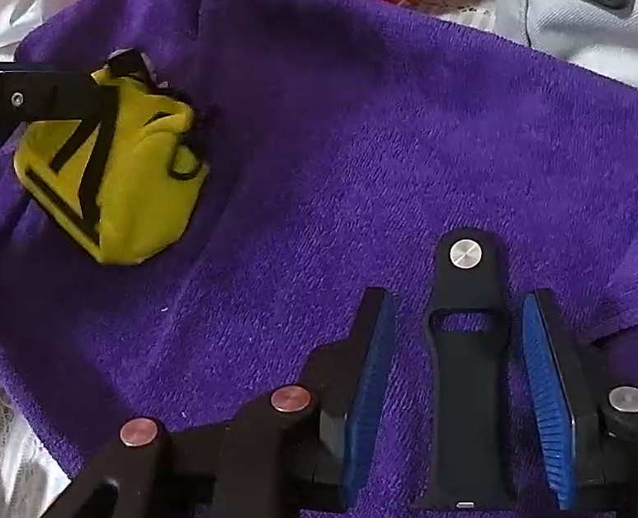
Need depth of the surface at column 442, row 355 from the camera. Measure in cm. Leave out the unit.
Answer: 15.6
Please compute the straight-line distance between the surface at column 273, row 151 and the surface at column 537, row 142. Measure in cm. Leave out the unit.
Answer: 10.7
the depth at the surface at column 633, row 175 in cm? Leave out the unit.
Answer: 14.3
